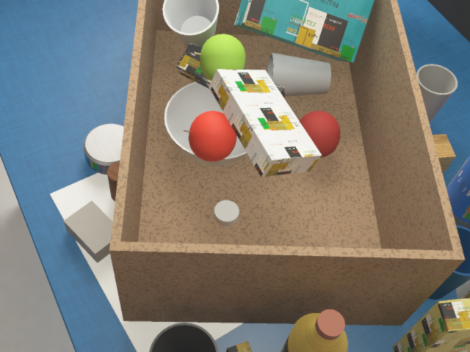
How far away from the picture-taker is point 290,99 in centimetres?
106.5

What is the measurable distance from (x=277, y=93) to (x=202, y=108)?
0.18 meters

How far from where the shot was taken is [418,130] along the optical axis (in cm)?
77.8

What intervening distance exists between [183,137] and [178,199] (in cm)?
11.6

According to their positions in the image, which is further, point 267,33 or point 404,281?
point 267,33

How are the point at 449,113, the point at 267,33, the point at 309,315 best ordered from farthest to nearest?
1. the point at 449,113
2. the point at 267,33
3. the point at 309,315

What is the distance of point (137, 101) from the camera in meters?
0.78

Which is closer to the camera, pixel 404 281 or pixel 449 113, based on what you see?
pixel 404 281

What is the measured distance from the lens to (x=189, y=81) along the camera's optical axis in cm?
106.7

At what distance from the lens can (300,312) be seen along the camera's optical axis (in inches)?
31.08

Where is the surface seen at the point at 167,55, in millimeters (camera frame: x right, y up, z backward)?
(-128, 230, -1100)

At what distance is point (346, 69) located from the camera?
1.12 metres

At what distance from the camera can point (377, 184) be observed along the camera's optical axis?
3.070 feet

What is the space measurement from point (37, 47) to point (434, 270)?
809 mm

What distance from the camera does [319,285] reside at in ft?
2.35

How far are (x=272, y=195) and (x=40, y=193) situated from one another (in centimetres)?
36.8

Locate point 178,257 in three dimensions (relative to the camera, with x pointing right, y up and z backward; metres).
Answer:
(-0.063, -0.091, -0.644)
